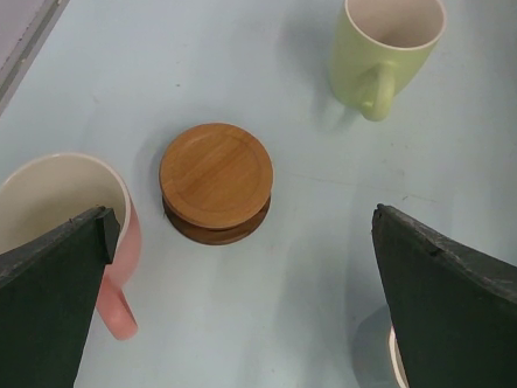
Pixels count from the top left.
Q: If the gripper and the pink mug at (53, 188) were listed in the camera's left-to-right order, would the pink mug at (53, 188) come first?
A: yes
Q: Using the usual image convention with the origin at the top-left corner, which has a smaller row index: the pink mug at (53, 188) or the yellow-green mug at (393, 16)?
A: the yellow-green mug
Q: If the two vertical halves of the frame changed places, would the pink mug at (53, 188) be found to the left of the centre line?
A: no
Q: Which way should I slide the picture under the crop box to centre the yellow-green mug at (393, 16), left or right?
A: left
